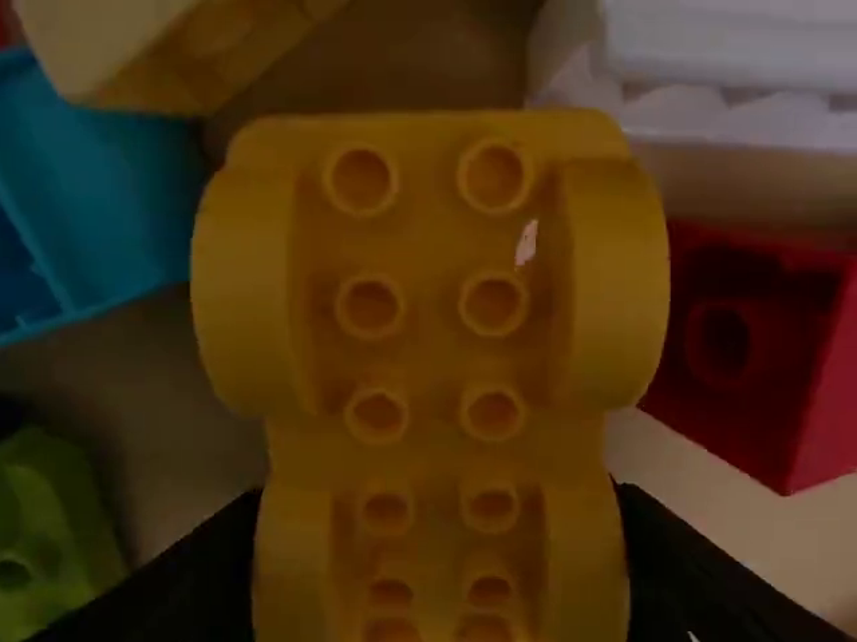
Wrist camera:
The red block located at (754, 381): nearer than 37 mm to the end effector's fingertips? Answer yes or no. No
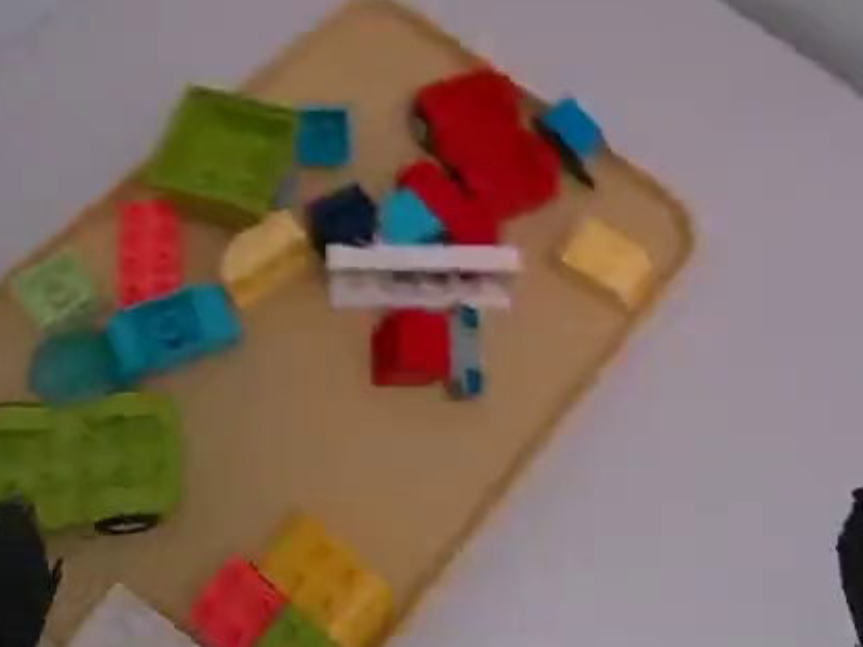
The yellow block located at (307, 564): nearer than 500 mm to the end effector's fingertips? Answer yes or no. Yes
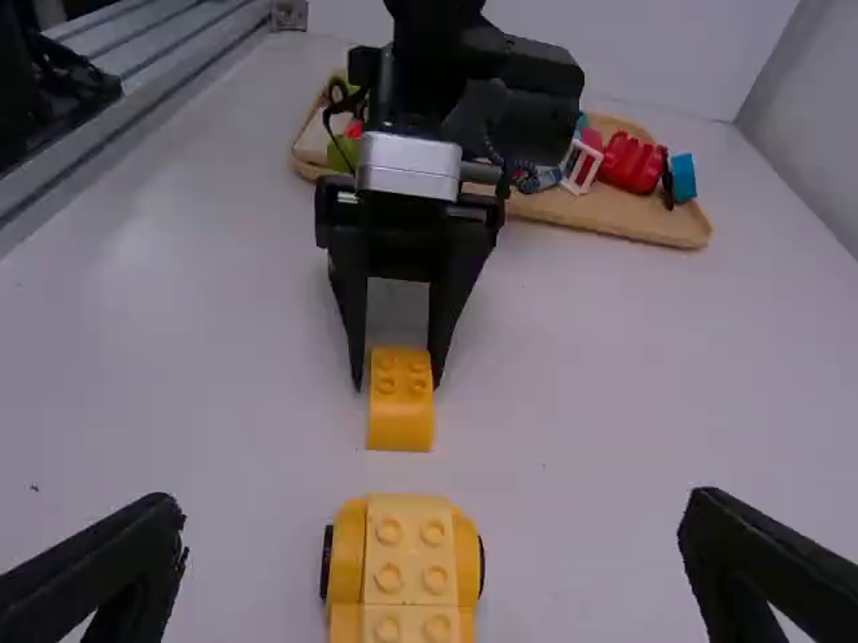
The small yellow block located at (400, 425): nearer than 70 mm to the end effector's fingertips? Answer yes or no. No
